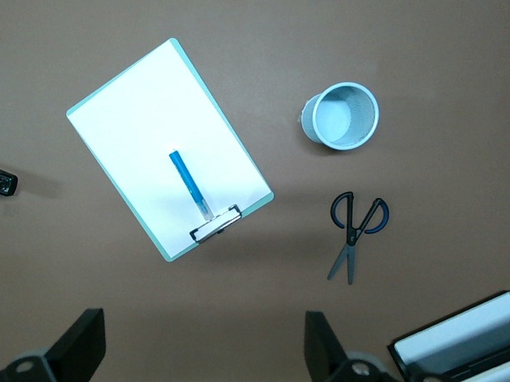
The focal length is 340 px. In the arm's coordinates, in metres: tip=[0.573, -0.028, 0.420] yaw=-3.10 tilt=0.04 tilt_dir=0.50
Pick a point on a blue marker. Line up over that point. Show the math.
Blue marker: pixel (176, 158)
Spot straight below the gripper: (231, 198)
Gap right in the image ≈ -0.087 m
Gap up in the image ≈ 0.068 m
Image right, in the arm's axes = (cos(yaw), sin(yaw)) = (cos(-3.10), sin(-3.10)) = (-0.999, -0.042)
Image up, in the arm's axes = (-sin(yaw), cos(yaw)) = (0.042, -0.999)
Move = gap right × image right + gap up × image up = -0.087 × (-0.999, -0.042) + 0.068 × (0.042, -0.999) = (0.090, -0.064) m
New position = tip + move = (0.573, -0.028) + (0.090, -0.064) = (0.663, -0.092) m
Distance to move = √(0.090² + (-0.064)²) = 0.110 m
Lined up to begin with (within 0.02 m)? 0.110 ≥ 0.02, so no
